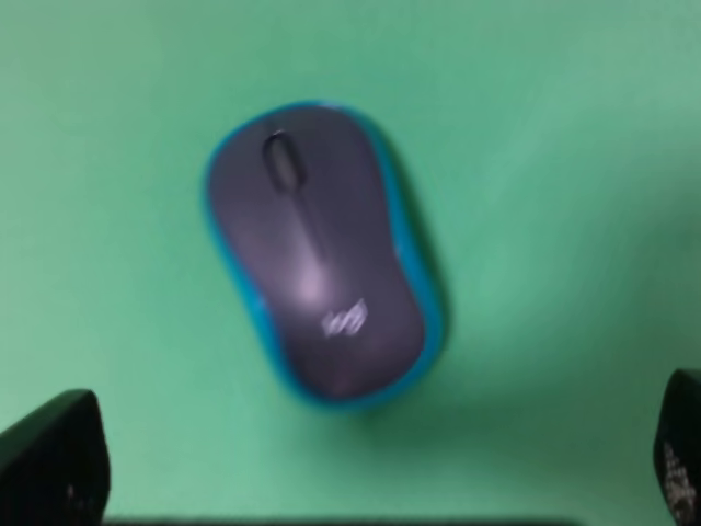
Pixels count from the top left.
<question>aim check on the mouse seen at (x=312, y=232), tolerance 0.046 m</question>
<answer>yes</answer>
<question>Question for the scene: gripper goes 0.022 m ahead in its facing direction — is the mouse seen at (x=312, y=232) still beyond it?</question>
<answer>yes</answer>
